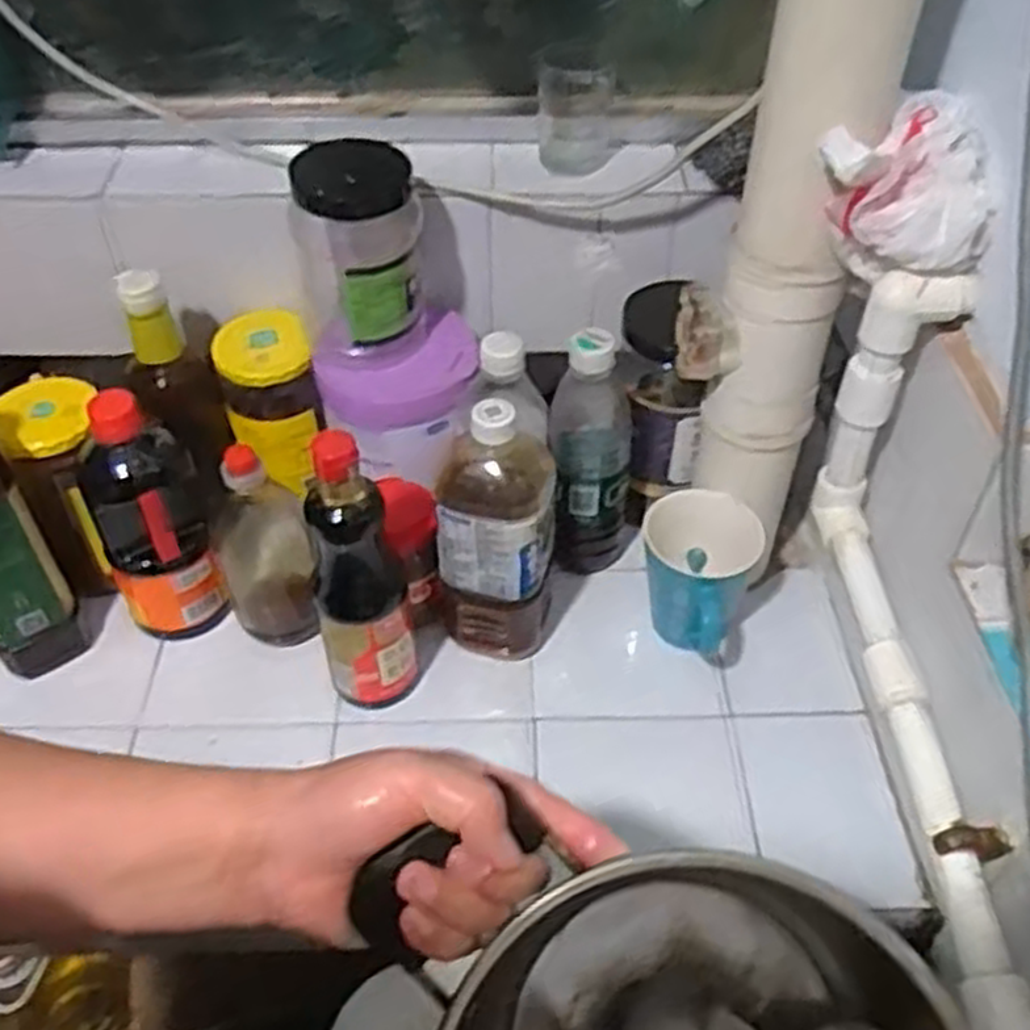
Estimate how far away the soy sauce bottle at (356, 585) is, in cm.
68.8
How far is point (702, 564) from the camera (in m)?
0.714
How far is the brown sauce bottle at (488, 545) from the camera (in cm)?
73.6
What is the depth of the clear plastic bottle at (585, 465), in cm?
79.5
